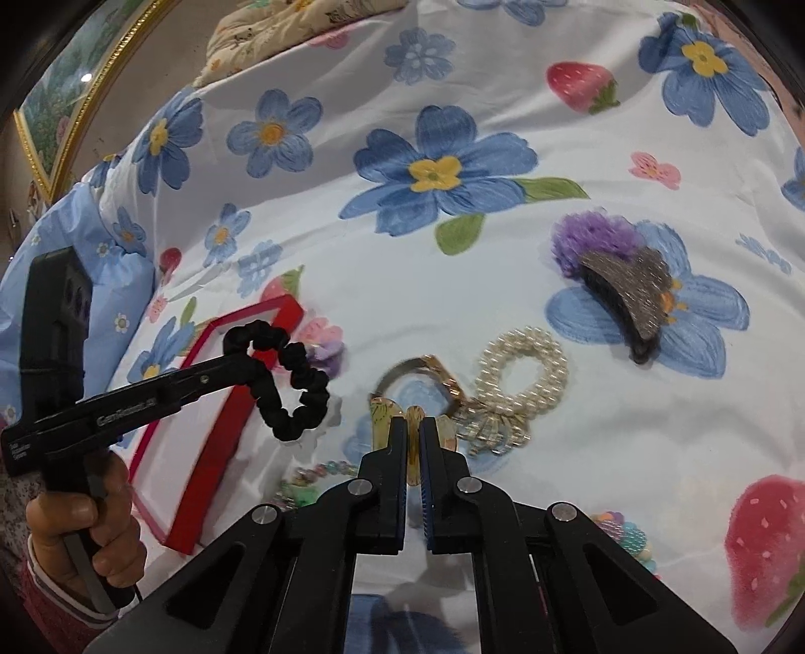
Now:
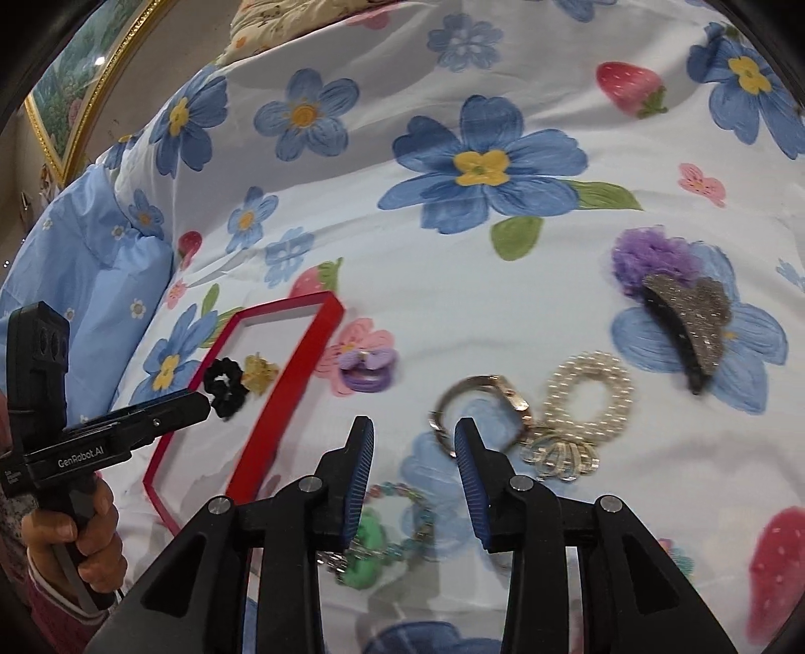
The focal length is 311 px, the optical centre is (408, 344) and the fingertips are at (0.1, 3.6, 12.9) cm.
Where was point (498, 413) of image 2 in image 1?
[434, 393]
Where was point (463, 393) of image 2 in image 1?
[401, 376]
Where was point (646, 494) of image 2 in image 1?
[585, 465]
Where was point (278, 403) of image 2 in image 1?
[239, 398]
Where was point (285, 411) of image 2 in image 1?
[246, 405]
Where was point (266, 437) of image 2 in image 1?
[229, 429]
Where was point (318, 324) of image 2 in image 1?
[278, 324]
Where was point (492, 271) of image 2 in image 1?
[435, 265]
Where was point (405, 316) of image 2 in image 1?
[354, 312]
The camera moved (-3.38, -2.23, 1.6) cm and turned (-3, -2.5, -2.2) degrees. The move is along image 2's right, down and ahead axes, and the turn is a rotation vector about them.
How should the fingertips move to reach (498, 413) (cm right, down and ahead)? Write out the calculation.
Same point in image 1: (434, 393)
Lens distortion: too large to triangulate
Estimated depth ~ 18.9 cm
Right of the camera ~ 5.7 cm
Down from the camera ~ 4.4 cm
Offset = (right, down, depth) - fingertips = (5.7, 4.4, 18.9) - (0.1, 3.6, 12.9) = (5.6, 0.8, 6.0) cm
Would the fingertips close on that exact spot? no
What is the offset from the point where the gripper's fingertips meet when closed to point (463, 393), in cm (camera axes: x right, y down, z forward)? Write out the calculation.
Same point in image 1: (401, 376)
Lens distortion: small
Without the rotation = (401, 376) rotated by (3, 2.5, 2.2) degrees = (414, 360)
Parallax in x = 414 - 463 = -49 px
Pixels from centre = 414 - 408 = 6 px
Depth = (focal length * move right - pixels from centre * move ahead) / parallax = (311 * (-3.38) - 6 * 1.6) / (-49) = (-1051.18 - 9.6) / (-49) = -1060.78 / (-49) = 21.6 cm
Right of the camera = (x - centre x) * depth / focal length = (463 - 408) * 21.6 / 311 = 3.8 cm
Down from the camera = (y - centre y) * depth / focal length = (393 - 344) * 21.6 / 311 = 3.4 cm
Offset = (right, down, depth) - fingertips = (3.8, 3.4, 21.6) - (0.1, 3.6, 12.9) = (3.7, -0.2, 8.7) cm
Would the fingertips close on that exact spot? no
